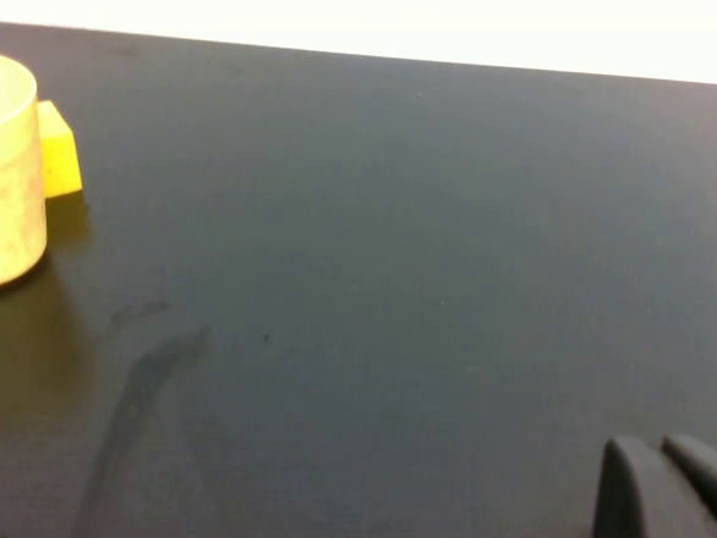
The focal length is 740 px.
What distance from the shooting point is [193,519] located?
0.264 meters

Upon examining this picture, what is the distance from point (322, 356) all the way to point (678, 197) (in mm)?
266

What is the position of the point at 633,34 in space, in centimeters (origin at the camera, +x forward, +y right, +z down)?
(61.2, 22.3, -19.1)

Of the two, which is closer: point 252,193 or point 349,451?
point 349,451

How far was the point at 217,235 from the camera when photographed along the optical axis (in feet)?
1.272

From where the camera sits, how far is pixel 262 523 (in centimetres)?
26.6

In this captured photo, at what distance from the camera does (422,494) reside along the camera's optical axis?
0.925 feet

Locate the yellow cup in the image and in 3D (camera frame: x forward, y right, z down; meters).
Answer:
(1,184), at (0.317, -0.152, -0.036)

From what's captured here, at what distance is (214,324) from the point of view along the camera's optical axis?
33.8 centimetres

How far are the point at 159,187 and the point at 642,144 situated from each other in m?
0.323

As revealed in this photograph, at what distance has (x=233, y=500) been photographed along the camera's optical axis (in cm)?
27.1

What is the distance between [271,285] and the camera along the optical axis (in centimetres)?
36.2

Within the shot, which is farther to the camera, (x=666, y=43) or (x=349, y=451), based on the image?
(x=666, y=43)

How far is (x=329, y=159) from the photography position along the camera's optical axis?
45.6 centimetres

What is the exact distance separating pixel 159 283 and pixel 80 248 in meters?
0.047

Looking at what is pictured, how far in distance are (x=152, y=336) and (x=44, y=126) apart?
136 millimetres

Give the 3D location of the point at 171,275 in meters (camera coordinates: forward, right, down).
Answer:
(0.360, -0.091, 0.003)

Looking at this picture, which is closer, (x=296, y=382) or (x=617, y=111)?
(x=296, y=382)
